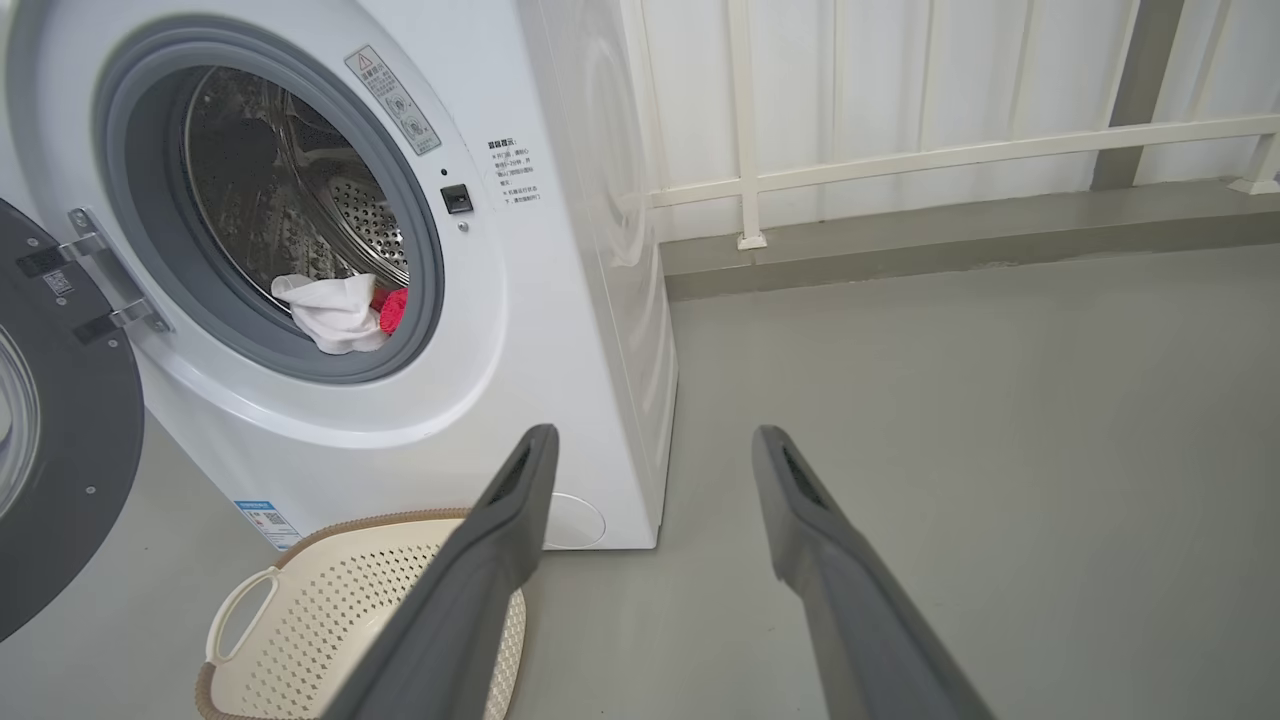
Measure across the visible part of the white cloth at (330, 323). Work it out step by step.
True span ≈ 8.7 cm
Edges: (330, 279), (330, 353)
Span in pixels = 353 − 279 = 74 px
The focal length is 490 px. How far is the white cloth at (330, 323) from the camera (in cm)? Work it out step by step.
Depth = focal length × true span / span in pixels = 490 × 8.7 / 74 = 57.6 cm
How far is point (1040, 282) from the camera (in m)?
1.024
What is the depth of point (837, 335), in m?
1.014
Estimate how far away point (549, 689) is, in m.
0.541
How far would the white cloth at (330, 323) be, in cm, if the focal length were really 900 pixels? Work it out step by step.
Depth = focal length × true span / span in pixels = 900 × 8.7 / 74 = 105.8 cm
